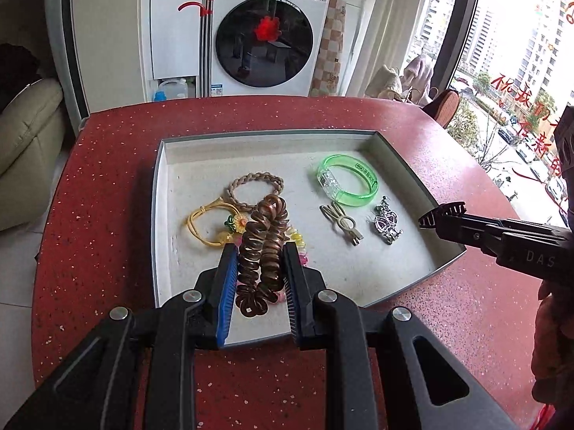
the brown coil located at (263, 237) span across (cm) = 2
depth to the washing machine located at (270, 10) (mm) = 920
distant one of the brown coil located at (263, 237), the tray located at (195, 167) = tray
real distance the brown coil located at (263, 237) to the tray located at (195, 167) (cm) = 17
